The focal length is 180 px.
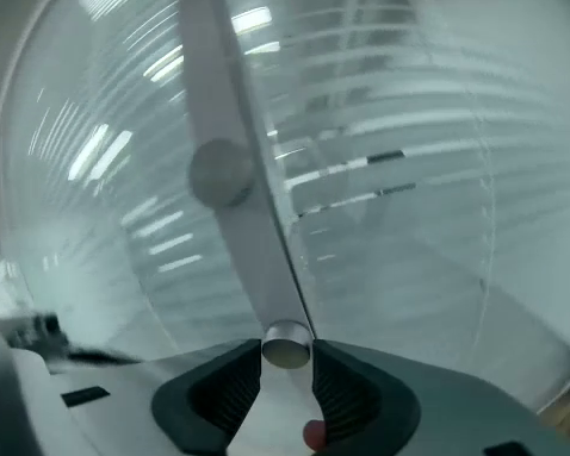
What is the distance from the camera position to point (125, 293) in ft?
0.57

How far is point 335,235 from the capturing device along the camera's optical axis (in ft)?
0.34

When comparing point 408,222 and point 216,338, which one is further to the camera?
point 216,338

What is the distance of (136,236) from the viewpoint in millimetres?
149

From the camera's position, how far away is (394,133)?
0.09 meters

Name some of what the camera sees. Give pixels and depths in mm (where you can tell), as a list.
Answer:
- grey frame post (220, 82)
- round metal knob (289, 349): 93 mm

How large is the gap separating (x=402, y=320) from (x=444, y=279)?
0.04m

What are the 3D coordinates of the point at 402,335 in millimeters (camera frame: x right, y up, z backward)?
(88, -78, -105)

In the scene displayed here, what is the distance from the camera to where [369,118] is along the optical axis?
89 mm

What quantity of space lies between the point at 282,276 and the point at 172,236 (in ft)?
0.34

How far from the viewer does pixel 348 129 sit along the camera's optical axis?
92 millimetres

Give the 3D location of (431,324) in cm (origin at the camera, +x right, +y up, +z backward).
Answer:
(11.0, -6.9, -10.0)

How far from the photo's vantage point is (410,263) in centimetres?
9.7

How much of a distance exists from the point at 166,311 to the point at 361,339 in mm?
192

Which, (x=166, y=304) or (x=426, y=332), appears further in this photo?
(x=166, y=304)

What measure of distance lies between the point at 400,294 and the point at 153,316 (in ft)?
0.81

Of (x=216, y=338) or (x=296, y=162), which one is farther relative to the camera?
(x=216, y=338)

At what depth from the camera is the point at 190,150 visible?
0.12 meters
